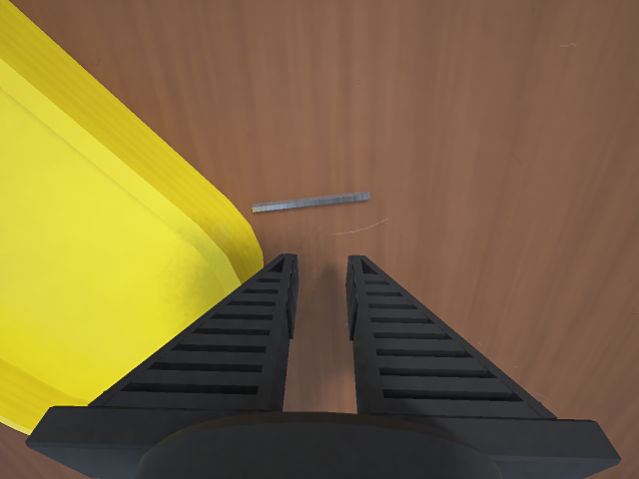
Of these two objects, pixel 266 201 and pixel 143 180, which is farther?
pixel 266 201

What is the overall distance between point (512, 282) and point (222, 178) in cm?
12.0

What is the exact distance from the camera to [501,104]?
0.084 meters

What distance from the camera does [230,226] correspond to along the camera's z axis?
0.099 meters

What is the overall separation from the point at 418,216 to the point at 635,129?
0.217ft

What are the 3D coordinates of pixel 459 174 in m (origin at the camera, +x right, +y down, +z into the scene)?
(0.047, -0.022, 0.095)

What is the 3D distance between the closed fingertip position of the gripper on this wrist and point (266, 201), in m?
0.036

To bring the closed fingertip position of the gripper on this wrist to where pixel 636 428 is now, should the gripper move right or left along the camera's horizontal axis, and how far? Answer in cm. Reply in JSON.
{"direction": "right", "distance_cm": 16.1}

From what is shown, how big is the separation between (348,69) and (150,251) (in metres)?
0.103

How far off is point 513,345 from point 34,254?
21.8 cm

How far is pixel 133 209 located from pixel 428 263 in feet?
0.387

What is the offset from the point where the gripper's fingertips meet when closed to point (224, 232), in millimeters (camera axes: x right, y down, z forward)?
(-33, -12, 5)

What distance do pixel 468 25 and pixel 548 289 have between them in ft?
0.327

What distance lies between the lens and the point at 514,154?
90 millimetres

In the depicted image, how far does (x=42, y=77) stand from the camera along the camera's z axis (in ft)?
0.248

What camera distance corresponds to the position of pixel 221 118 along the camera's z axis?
94mm

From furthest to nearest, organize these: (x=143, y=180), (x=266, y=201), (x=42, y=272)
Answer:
(x=42, y=272) > (x=266, y=201) > (x=143, y=180)

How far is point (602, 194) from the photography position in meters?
0.093

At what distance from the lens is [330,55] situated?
0.083 m

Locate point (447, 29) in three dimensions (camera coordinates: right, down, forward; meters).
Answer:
(0.036, -0.058, 0.078)

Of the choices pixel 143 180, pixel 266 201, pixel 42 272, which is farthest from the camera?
pixel 42 272

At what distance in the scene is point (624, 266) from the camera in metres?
0.104

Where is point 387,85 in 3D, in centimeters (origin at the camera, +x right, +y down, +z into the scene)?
(2.1, -4.7, 8.5)

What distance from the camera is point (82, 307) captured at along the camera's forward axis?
0.137 metres

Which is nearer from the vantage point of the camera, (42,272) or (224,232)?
(224,232)
